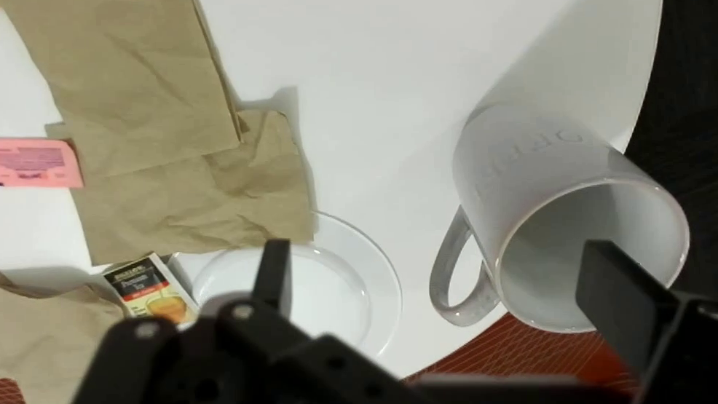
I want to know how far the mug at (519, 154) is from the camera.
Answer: 10.5 inches
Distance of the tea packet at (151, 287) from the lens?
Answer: 14.9 inches
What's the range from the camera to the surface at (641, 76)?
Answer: 13.0 inches
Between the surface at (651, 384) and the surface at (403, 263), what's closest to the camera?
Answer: the surface at (651, 384)
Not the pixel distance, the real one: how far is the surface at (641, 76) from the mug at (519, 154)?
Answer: 4.8 inches
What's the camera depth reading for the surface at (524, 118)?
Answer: 11.9 inches
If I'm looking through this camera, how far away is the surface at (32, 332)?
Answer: 15.6 inches
